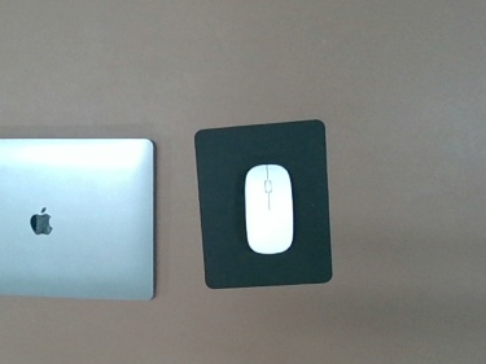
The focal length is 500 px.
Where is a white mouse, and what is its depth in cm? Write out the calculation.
Position in the image: (270, 204)
Endpoints: (269, 165), (269, 253)
Size in the image = 253 − 165 = 88 px
Real size ≈ 11.2 cm
Distance = focal length × real size ÷ size in the image = 500 × 11.2 ÷ 88 = 63.6 cm
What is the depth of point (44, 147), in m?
0.656
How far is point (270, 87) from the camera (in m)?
0.628
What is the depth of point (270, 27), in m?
0.619
